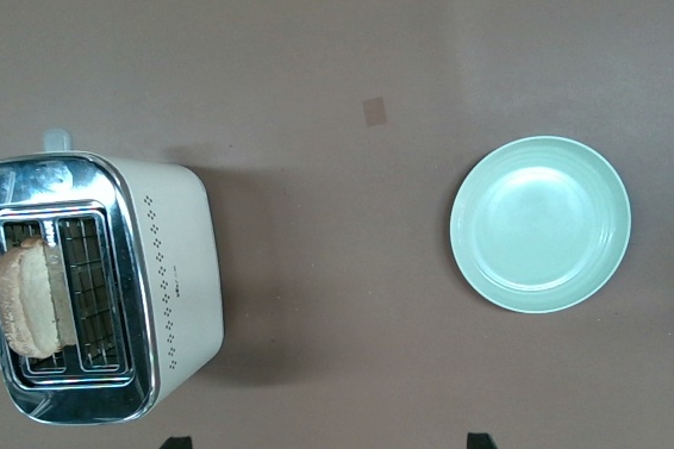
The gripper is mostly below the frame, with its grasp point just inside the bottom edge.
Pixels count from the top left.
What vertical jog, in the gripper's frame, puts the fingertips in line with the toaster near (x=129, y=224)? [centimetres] Go 8.1 centimeters up.
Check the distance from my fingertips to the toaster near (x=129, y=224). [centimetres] About 31.2 centimeters from the toaster.
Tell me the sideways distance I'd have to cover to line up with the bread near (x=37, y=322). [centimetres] Best guess: 26.5 centimeters left.
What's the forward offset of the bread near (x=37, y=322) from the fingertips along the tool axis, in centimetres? 22.3 centimeters more.
